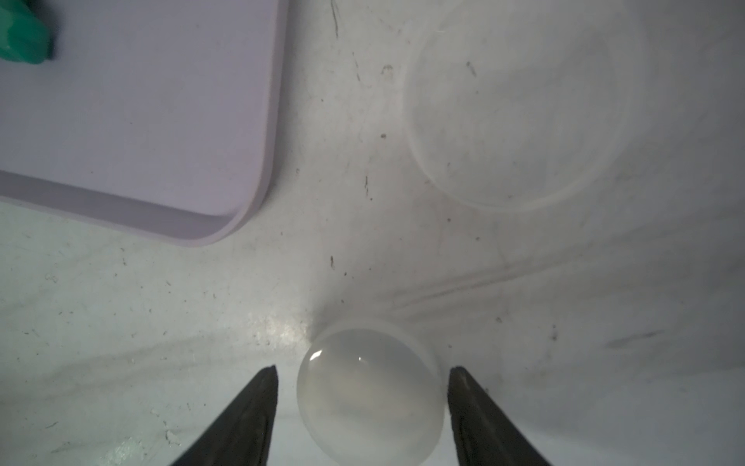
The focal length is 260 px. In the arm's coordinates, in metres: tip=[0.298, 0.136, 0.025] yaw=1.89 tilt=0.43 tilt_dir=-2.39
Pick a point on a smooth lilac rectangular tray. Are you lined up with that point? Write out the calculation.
Smooth lilac rectangular tray: at (138, 125)
Spot straight below the gripper: (369, 361)
Error right in the picture ≈ -0.101 m
Error up in the picture ≈ 0.092 m
Picture right, in the arm's axes = (cos(yaw), sin(yaw)) = (cos(1.89), sin(1.89)) = (-0.314, 0.949)
Picture up, in the arm's axes = (-sin(yaw), cos(yaw)) = (-0.949, -0.314)
Move = error right * picture right + error up * picture up = -0.101 * (-0.314, 0.949) + 0.092 * (-0.949, -0.314) = (-0.056, -0.125) m
Goal = tip + move = (0.298, 0.136) + (-0.056, -0.125) = (0.242, 0.011) m
Distance to move = sqrt((-0.056)^2 + (-0.125)^2) = 0.137 m
Lined up (within 0.02 m)? 0.137 >= 0.02, so no
